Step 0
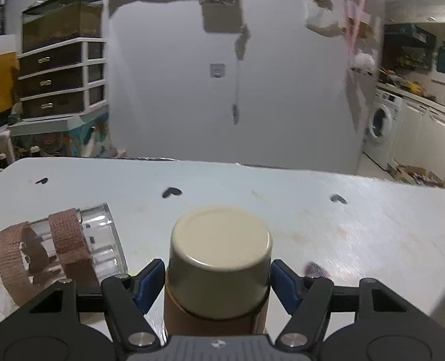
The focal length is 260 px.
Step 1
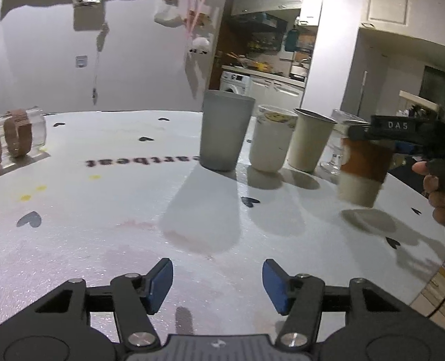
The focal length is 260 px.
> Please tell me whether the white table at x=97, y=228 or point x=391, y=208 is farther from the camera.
Point x=391, y=208, it's more distant.
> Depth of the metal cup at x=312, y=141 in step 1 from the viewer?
The camera is 43.0 centimeters from the metal cup at x=312, y=141 in step 1.
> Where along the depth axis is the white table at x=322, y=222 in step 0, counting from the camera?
I'd say 32.6 centimeters.
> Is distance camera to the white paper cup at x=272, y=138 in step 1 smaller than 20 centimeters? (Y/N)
N.
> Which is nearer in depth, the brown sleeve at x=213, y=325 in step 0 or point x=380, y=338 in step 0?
Point x=380, y=338 in step 0 is nearer.
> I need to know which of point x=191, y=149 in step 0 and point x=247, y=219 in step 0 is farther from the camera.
It would be point x=191, y=149 in step 0.
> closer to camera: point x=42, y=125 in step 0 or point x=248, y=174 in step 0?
Closer: point x=248, y=174 in step 0
